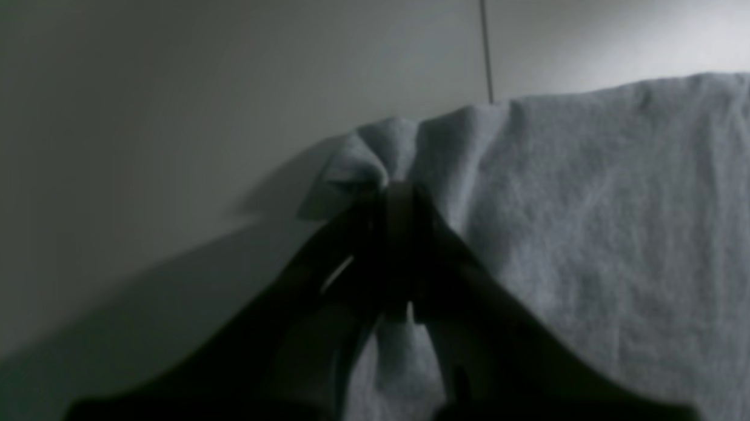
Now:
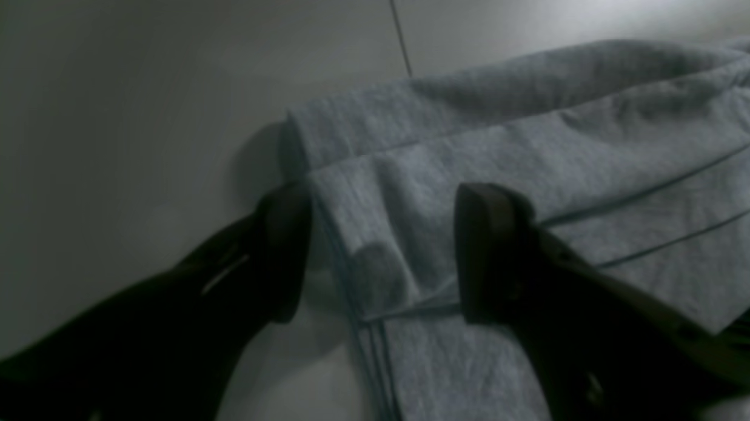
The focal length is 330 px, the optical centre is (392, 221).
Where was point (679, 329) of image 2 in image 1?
on the gripper
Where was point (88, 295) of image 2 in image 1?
out of view
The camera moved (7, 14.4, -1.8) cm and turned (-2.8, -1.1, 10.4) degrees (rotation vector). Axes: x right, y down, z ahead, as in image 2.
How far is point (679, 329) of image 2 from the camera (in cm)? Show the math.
In image 1: it moves with the camera, so can't triangulate
Depth: about 5.1 cm
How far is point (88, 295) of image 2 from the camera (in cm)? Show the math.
In image 1: out of view, so can't triangulate
Depth: about 13.0 cm
